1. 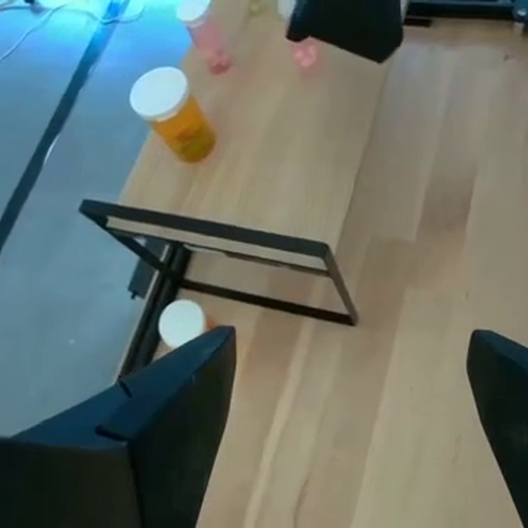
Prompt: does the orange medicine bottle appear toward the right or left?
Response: left

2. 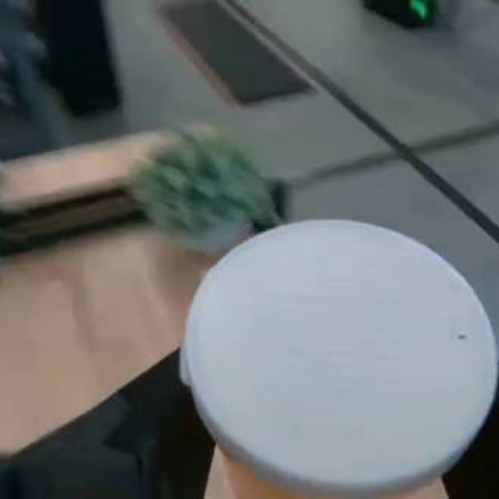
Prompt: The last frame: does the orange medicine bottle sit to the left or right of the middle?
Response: right

